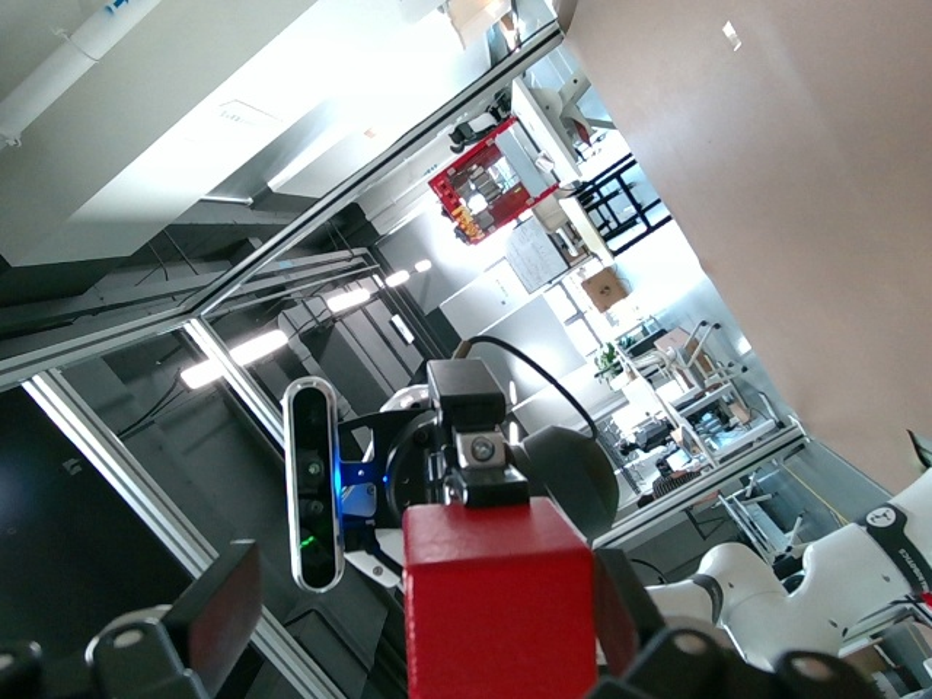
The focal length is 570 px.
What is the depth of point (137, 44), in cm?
236.6
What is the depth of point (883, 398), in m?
0.857
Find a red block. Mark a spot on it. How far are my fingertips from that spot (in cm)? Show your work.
Where the fingertips would meet: pixel (432, 557), depth ~ 16.4 cm
Red block: pixel (497, 575), depth ~ 14.3 cm
Ahead = object depth - fingertip depth = 14.3 - 16.4 = -2.1 cm
Right of the fingertips ~ 1.8 cm
Down from the fingertips ~ -0.3 cm
Straight-line distance = sqrt(ahead**2 + right**2 + down**2) = sqrt((-2.1)**2 + 1.8**2 + (-0.3)**2) = 2.8 cm
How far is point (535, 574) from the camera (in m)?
0.144
